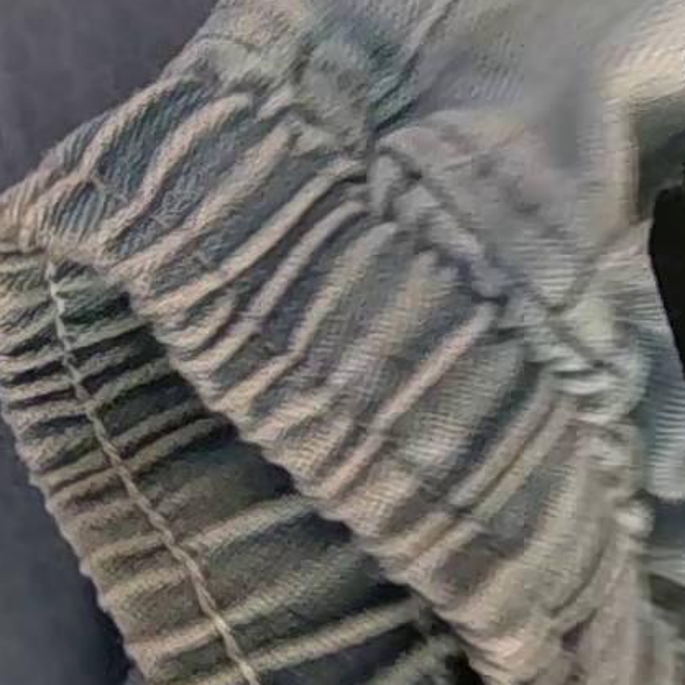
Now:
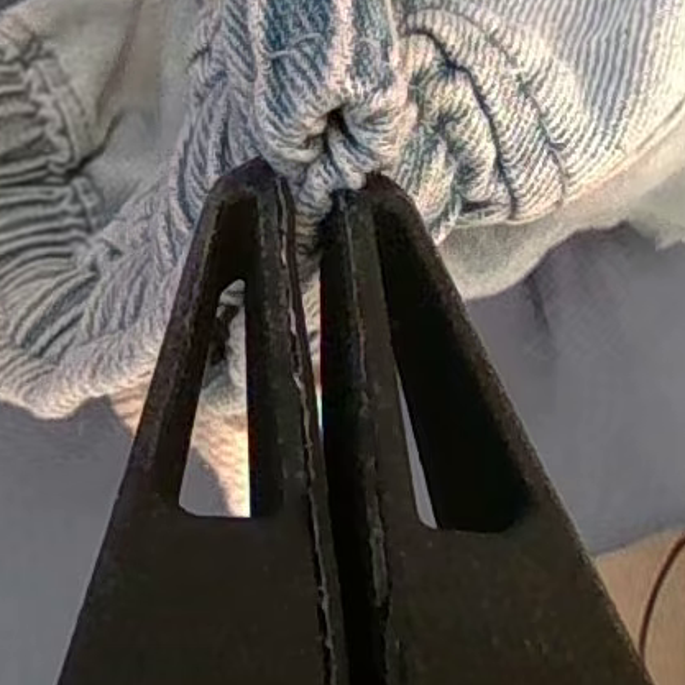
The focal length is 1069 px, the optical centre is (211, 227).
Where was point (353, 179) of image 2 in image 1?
moved
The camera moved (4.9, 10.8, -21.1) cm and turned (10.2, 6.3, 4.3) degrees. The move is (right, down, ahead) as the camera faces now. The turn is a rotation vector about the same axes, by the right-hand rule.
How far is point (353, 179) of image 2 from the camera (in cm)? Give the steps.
In image 1: it moved, so can't triangulate
Estimated depth ≈ 12.6 cm
